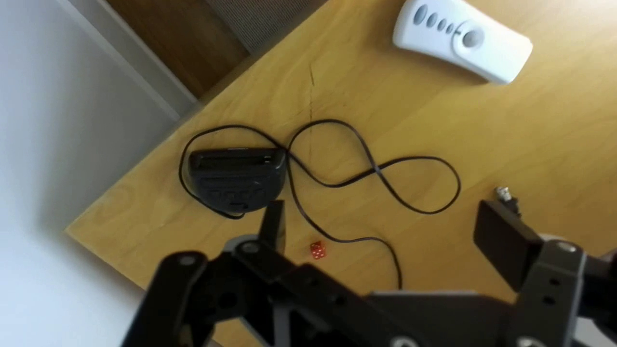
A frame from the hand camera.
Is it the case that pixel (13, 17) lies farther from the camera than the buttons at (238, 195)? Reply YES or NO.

YES.

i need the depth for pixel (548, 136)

The depth is 40.1 cm.

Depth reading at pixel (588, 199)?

44.0 cm or so.

